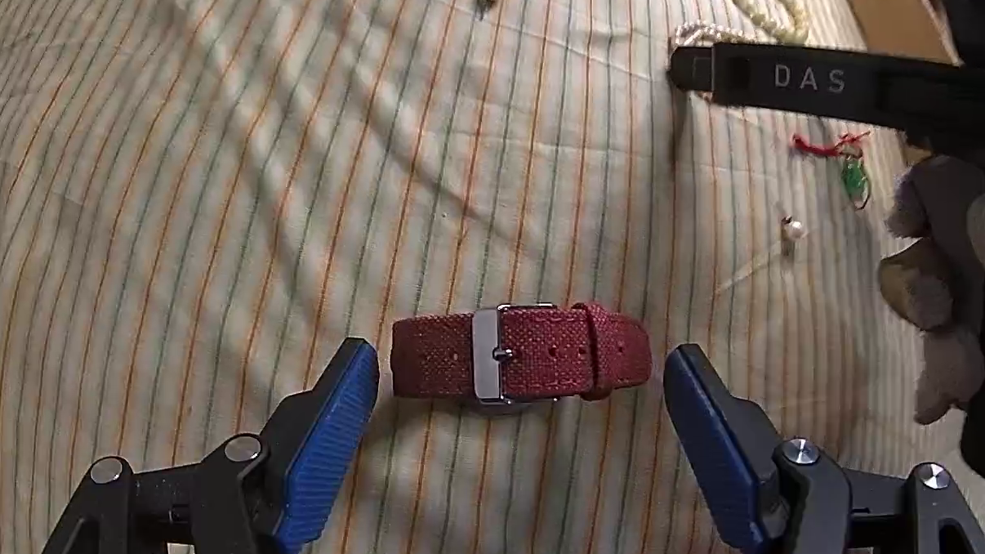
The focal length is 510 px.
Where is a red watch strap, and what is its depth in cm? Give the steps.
Location: (520, 359)
Endpoints: (513, 304), (525, 402)
Span in the image = √((525 - 513)² + (402 - 304)²) = 99 px
Actual span ≈ 2.0 cm
Distance = focal length · actual span / span in the image = 510 · 2.0 / 99 = 10.3 cm
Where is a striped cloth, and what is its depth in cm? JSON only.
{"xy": [187, 72], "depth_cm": 14.2}
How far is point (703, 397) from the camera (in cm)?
9.1
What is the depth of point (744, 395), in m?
0.163
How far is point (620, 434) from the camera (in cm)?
14.8
